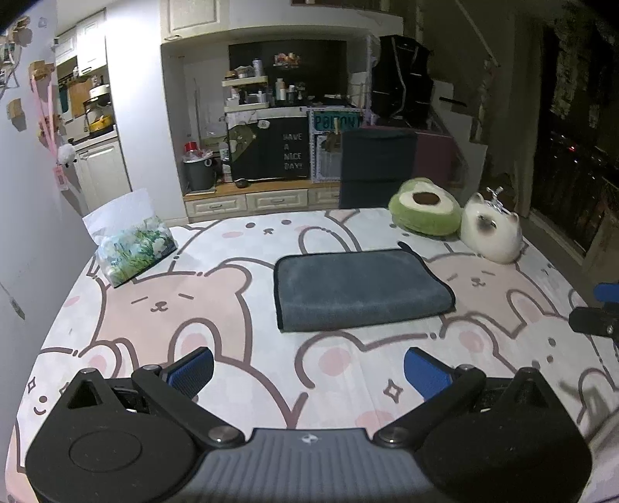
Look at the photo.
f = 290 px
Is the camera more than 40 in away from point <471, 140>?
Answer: Yep
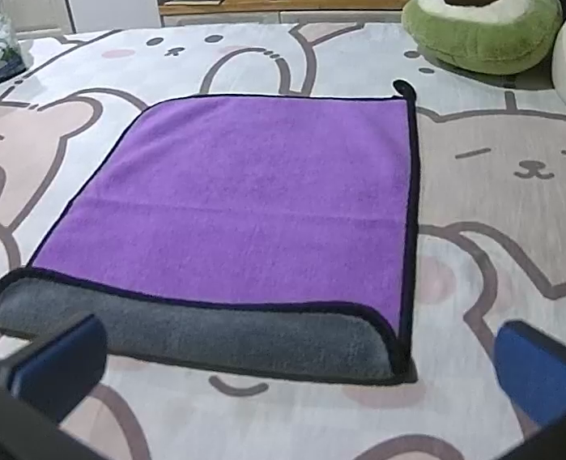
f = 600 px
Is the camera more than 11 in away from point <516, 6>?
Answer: Yep
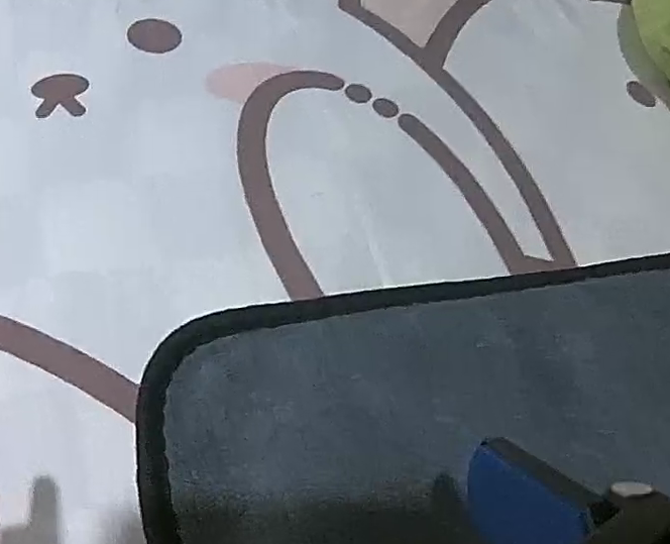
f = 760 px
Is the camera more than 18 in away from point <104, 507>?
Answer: Nope
